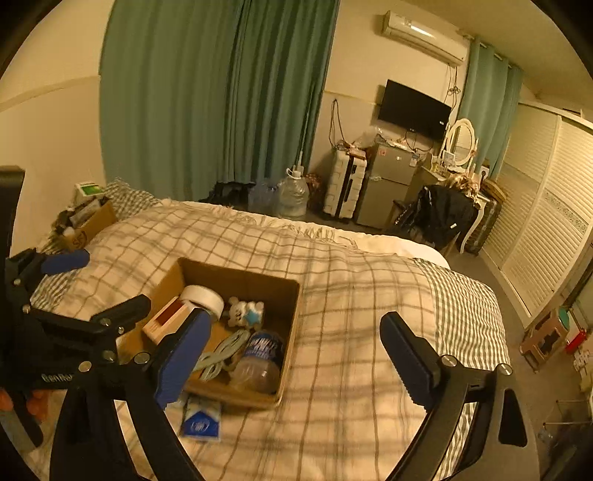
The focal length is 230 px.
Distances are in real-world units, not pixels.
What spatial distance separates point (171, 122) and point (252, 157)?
117.7cm

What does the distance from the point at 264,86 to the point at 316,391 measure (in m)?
2.420

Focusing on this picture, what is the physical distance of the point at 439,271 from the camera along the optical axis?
0.499 m

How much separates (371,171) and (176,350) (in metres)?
2.006

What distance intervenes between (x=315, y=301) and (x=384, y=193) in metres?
1.777

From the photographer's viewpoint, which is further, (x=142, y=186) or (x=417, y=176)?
(x=417, y=176)

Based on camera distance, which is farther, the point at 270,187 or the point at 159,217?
the point at 270,187

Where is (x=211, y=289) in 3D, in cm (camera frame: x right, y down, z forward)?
(-15.3, 7.4, 38.8)

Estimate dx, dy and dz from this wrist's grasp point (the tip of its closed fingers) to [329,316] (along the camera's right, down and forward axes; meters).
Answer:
(0.059, 0.087, 0.267)

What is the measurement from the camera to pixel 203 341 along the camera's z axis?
10.5 centimetres

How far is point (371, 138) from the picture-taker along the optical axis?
6.378 ft

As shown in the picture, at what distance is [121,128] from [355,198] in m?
1.837

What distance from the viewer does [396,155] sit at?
173.0 centimetres

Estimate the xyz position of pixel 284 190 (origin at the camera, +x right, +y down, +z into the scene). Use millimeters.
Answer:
(-88, -448, 1745)

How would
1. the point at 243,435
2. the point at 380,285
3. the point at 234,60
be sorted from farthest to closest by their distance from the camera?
the point at 234,60
the point at 380,285
the point at 243,435

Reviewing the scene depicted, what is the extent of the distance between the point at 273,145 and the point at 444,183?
164.6 centimetres

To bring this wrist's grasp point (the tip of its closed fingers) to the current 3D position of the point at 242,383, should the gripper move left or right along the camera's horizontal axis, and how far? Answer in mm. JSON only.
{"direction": "left", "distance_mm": 76}

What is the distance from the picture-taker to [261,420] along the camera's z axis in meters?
0.261

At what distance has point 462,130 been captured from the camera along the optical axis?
1.681m

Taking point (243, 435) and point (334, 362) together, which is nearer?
point (243, 435)

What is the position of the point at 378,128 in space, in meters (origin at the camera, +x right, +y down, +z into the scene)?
(0.810, -1.172, 1.912)

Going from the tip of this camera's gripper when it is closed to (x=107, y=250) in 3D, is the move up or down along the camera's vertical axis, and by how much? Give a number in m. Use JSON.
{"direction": "up", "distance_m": 0.032}

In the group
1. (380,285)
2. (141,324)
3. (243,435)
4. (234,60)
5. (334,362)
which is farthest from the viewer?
(234,60)

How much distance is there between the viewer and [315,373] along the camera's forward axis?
324 mm

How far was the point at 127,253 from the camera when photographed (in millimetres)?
399

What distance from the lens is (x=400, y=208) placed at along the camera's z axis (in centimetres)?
155.8

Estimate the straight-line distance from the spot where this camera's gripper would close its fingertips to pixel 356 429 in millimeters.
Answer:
224
